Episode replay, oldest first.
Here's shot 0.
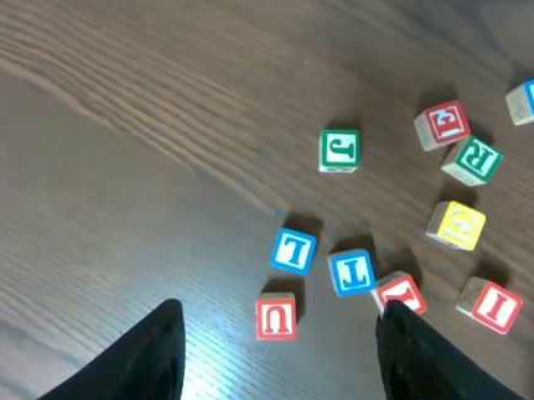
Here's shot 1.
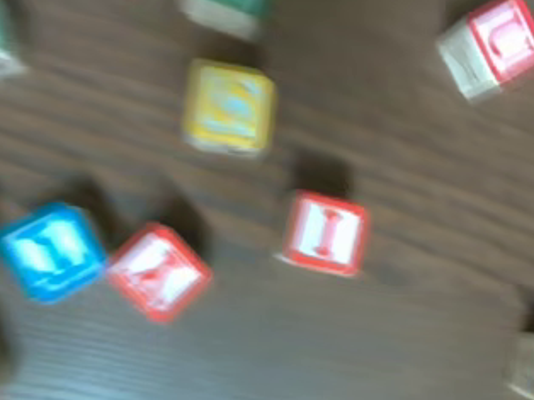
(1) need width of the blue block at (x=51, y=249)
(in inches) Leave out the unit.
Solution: 1.4
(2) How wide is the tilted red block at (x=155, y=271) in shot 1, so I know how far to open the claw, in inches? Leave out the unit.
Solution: 1.4
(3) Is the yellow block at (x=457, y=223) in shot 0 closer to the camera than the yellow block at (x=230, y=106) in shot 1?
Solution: no
